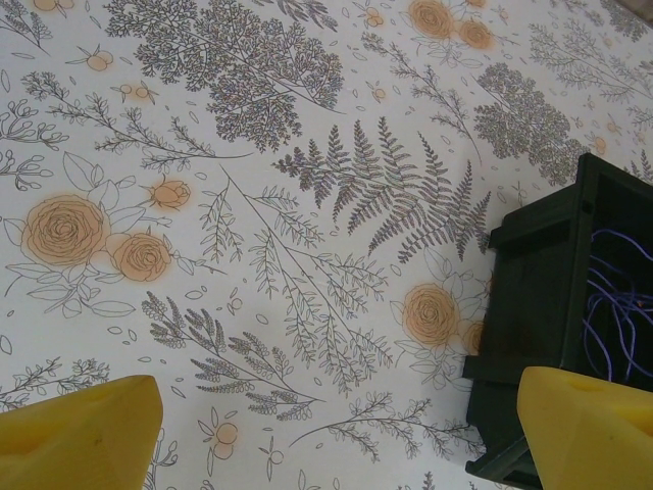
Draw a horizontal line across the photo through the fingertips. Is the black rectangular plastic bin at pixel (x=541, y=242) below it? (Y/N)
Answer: N
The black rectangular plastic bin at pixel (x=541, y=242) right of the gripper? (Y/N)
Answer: Y
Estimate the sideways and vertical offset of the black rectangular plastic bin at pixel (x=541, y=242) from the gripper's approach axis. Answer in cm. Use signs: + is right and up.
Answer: 12.3, -2.9
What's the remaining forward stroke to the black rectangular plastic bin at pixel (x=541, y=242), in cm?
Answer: 14.3
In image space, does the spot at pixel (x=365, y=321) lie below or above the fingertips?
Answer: above
